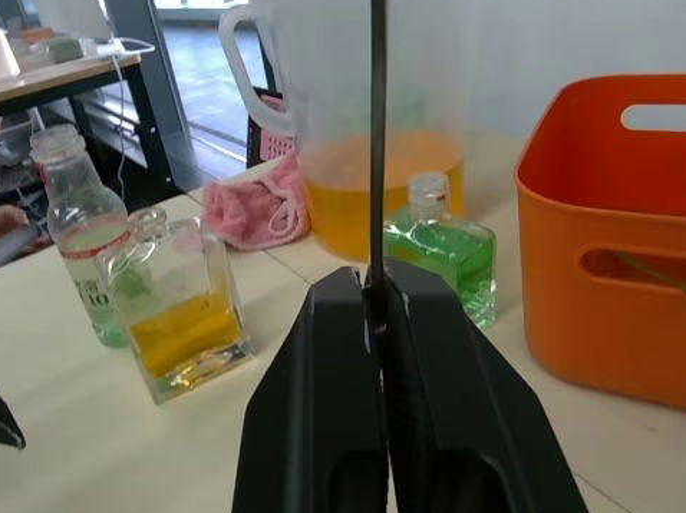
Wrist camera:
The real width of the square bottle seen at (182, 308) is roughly 0.087 meters.
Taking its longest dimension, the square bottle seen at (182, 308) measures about 0.134 meters.
